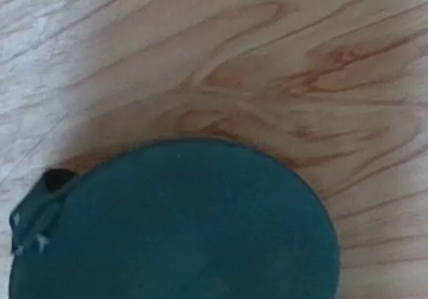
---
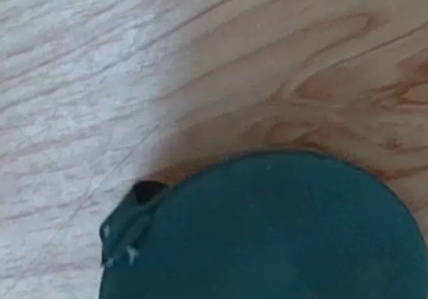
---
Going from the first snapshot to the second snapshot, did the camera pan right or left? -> left
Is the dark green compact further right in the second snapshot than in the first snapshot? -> yes
